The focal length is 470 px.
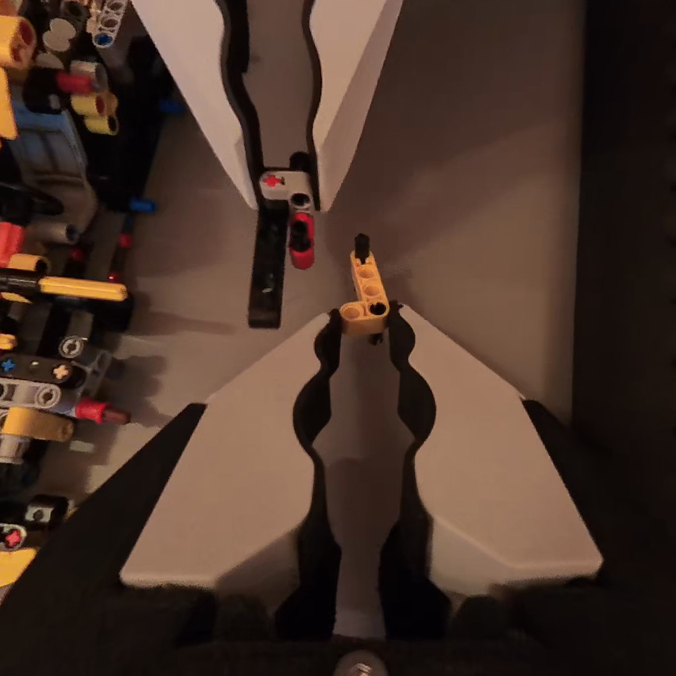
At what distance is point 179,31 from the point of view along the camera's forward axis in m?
0.120

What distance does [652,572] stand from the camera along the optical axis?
0.197 ft

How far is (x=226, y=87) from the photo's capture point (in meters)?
0.125

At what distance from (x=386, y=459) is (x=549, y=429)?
3.18 inches

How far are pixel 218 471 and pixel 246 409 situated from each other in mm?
16

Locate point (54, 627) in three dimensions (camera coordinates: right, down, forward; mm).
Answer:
(-34, 36, 59)

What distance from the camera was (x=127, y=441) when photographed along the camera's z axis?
0.167 metres

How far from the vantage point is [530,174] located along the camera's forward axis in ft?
0.623

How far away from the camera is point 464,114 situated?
0.202 m

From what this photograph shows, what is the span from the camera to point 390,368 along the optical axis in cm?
16.9

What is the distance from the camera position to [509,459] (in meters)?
0.079

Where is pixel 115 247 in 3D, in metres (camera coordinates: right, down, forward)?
(-0.080, -0.033, 0.181)

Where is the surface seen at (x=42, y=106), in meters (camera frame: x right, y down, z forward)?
(-0.089, -0.070, 0.154)

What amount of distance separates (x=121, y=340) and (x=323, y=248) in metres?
0.082

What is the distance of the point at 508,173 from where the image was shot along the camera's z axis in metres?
0.191
